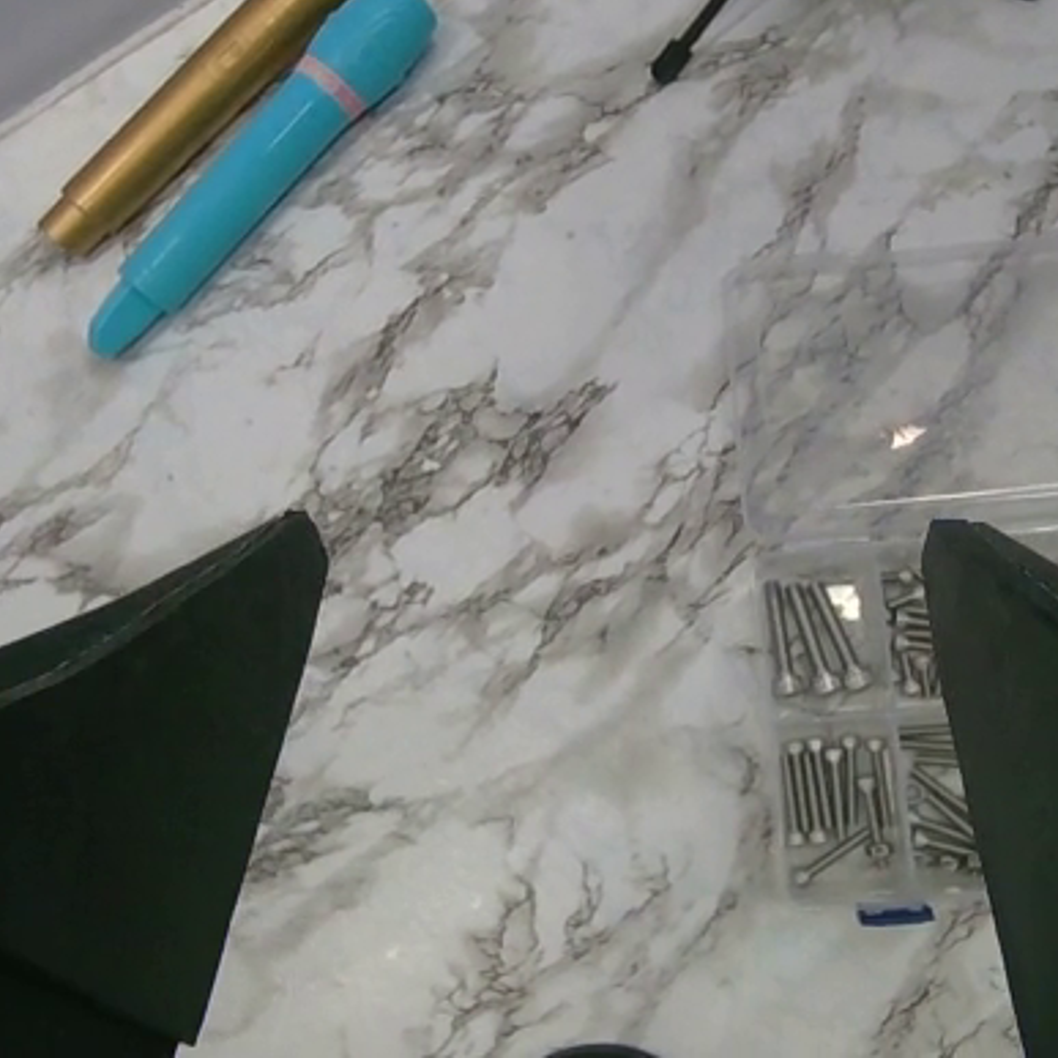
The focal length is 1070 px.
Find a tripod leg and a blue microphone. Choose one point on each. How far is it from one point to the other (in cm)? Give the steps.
Tripod leg: pixel (676, 53), depth: about 53.7 cm
Blue microphone: pixel (373, 39), depth: about 52.5 cm
Offset in the image plane: about 14.9 cm
Depth offset = 53.7 - 52.5 = 1.2 cm
Straight-line distance = sqrt(offset in the image plane^2 + depth offset^2) = sqrt(14.9^2 + 1.2^2) = 14.9 cm
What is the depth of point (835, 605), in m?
0.453
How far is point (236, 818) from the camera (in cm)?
12.1
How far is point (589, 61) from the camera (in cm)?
55.6
